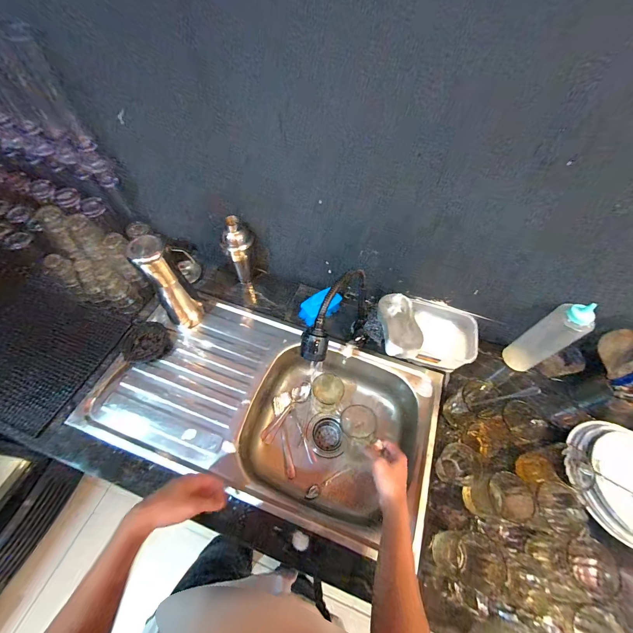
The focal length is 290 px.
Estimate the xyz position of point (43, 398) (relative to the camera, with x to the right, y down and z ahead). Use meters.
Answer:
(-0.861, 0.259, 0.929)

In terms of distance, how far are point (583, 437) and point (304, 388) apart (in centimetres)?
61.7

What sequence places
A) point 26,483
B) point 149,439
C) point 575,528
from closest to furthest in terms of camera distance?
point 575,528
point 149,439
point 26,483

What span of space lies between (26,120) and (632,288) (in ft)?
4.303

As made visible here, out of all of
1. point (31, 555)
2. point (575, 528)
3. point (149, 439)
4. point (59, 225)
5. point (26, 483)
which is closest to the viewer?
point (575, 528)

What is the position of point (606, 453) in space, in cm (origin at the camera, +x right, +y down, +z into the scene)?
(62.0, 29.3, 63.0)

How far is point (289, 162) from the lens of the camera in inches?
27.16

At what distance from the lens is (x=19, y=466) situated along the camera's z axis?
100.4 centimetres

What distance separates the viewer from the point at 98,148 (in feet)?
2.286

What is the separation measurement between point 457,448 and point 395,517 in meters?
0.216

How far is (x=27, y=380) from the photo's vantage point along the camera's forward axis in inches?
34.91

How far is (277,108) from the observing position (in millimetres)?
630

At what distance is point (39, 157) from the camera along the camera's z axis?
0.738 metres

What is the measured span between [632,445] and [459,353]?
14.54 inches

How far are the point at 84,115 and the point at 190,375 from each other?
0.617 meters

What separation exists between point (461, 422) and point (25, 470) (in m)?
1.401

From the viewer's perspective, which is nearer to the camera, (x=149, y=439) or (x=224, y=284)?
(x=149, y=439)

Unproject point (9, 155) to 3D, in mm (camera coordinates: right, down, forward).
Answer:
(-789, -413, 757)

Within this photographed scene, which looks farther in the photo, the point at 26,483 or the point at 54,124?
the point at 26,483

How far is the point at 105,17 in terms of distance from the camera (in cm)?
56.7

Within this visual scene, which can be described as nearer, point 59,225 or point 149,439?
point 149,439

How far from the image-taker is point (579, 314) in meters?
0.574

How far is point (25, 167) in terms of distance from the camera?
30.53 inches
